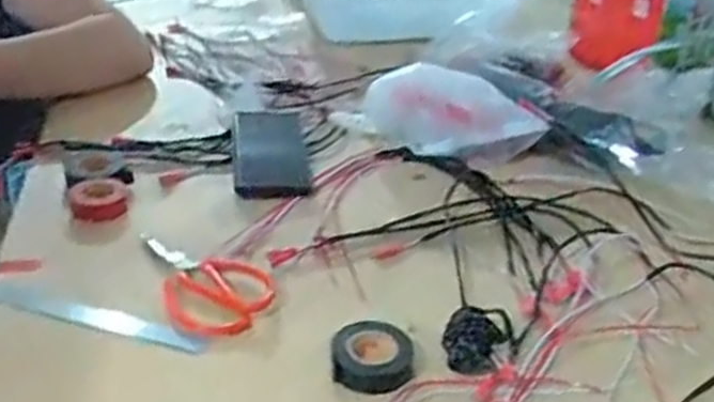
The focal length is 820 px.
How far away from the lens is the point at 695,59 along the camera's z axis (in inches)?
41.59

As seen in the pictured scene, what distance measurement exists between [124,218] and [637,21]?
68.7 centimetres

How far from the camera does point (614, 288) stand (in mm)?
671

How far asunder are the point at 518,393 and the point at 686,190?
0.384m

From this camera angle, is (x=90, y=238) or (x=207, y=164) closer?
(x=90, y=238)

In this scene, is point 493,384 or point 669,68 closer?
point 493,384

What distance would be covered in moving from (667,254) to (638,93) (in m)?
0.331

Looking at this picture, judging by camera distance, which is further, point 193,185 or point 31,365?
point 193,185

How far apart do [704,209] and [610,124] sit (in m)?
0.131

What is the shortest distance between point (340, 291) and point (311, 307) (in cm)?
3.5

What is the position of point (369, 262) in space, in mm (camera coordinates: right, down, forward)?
(11, 54, 718)

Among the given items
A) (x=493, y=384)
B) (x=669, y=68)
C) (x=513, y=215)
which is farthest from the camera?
(x=669, y=68)

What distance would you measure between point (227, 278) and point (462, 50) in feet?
1.894

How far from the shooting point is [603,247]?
74.1 cm

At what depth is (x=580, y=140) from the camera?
0.848 metres

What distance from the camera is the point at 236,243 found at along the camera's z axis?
74.3 cm

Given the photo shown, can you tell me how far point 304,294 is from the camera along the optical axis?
668mm

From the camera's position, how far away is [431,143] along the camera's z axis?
2.853ft

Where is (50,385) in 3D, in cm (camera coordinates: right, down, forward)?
(-21.5, 12.9, 57.5)

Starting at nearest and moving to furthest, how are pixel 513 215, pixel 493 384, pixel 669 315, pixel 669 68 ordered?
pixel 493 384 < pixel 669 315 < pixel 513 215 < pixel 669 68

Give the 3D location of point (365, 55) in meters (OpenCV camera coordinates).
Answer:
(0.011, -0.207, 1.157)

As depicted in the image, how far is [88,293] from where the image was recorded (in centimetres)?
65.7

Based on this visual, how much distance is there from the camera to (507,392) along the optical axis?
22.44 inches
